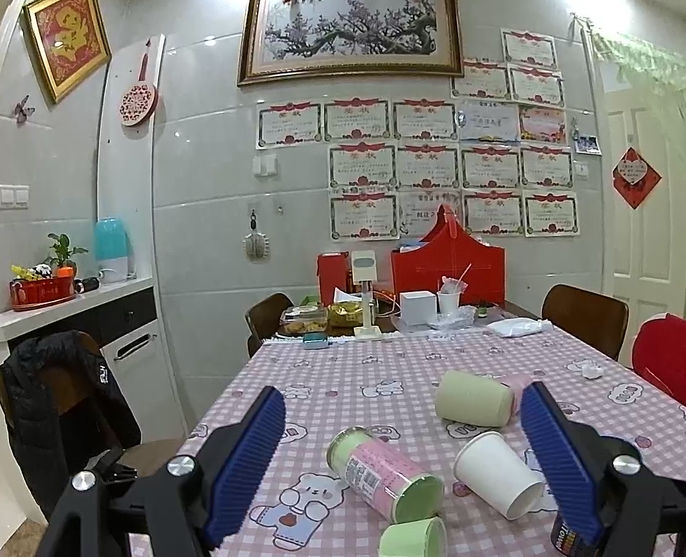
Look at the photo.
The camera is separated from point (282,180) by 1.48 m.
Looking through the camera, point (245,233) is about 1.51 m away.
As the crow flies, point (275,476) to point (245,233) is 1.22 m.
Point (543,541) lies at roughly 0.25 m from the camera.
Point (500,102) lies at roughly 1.37 m from the camera.
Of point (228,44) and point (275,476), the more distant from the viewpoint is point (228,44).
